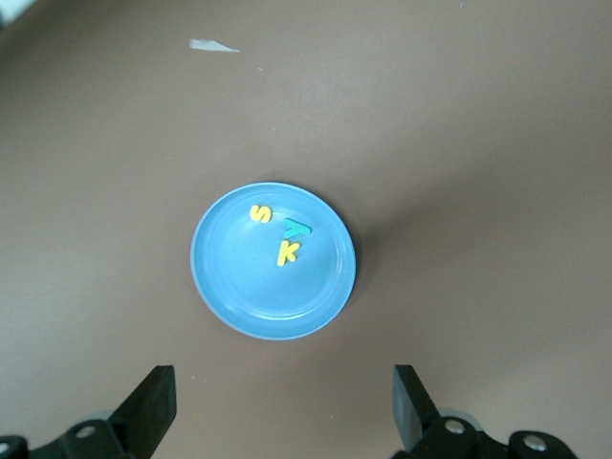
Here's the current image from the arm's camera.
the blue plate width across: 19.7 centimetres
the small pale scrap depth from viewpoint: 40.7 centimetres
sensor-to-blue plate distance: 45.6 centimetres
